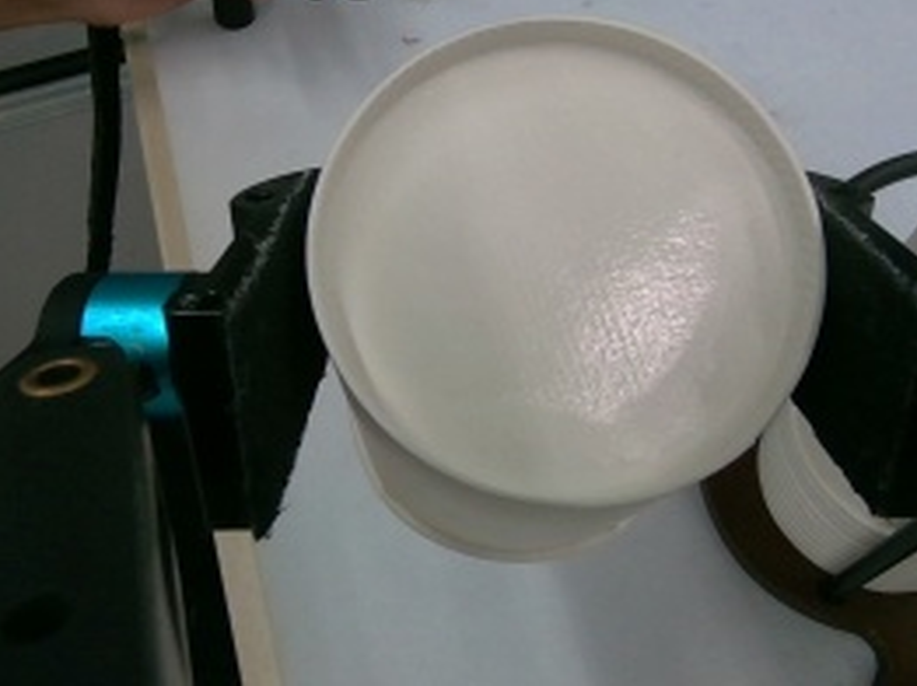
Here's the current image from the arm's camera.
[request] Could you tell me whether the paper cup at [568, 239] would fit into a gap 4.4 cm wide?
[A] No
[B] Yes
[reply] [A] No
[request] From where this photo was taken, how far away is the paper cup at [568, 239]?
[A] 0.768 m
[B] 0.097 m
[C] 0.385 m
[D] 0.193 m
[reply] [B] 0.097 m
